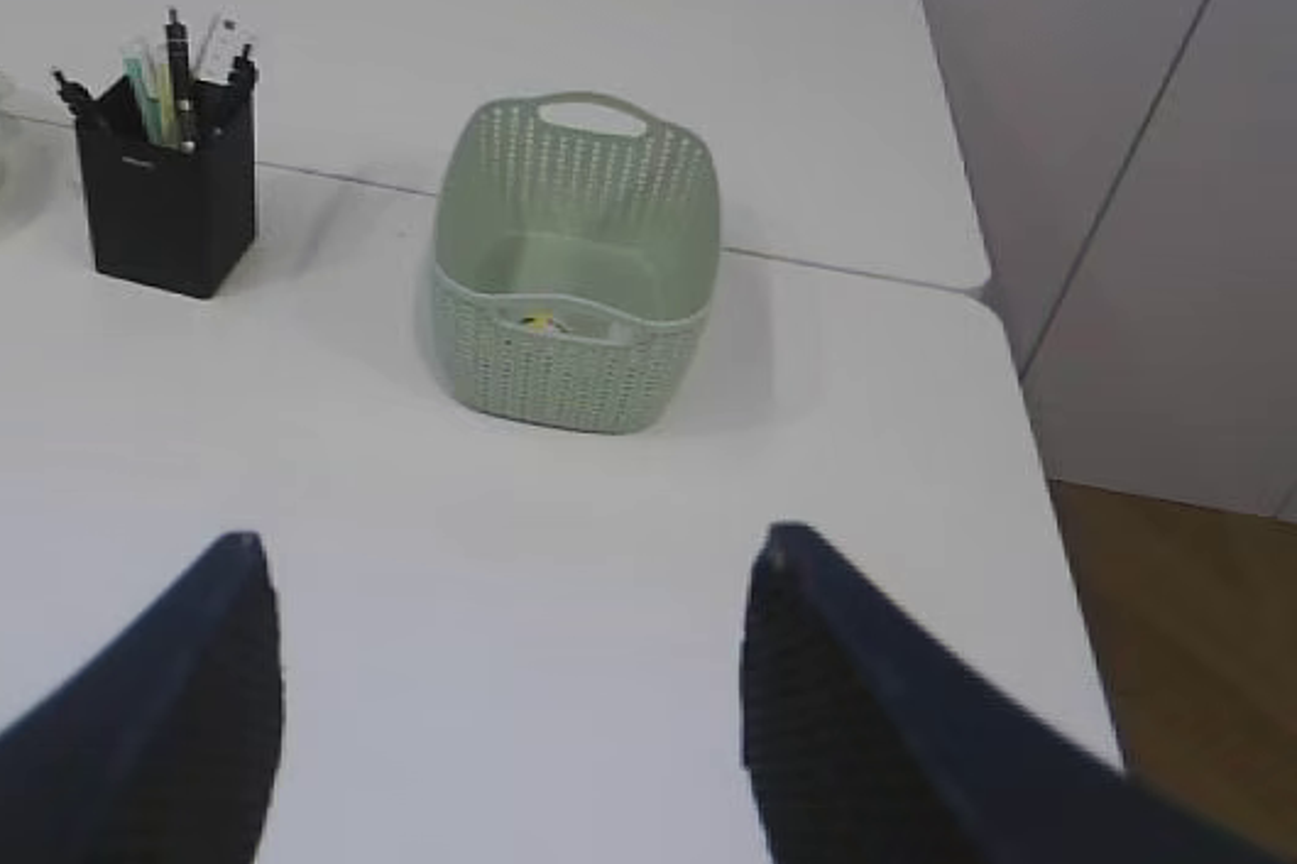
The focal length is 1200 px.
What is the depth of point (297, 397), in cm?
65.2
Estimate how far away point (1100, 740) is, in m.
0.54
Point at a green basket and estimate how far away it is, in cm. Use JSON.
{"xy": [576, 248], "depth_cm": 77.7}
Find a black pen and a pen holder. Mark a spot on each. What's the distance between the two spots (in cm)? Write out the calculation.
Black pen: pixel (174, 28), depth ≈ 66.5 cm
Pen holder: pixel (174, 216), depth ≈ 67.2 cm
Difference in the image plane ≈ 10.3 cm
Depth difference = 67.2 − 66.5 = 0.7 cm
Distance = √(difference in the image plane² + depth difference²) = √(10.3² + 0.7²) = 10.3 cm
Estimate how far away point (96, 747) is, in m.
0.08
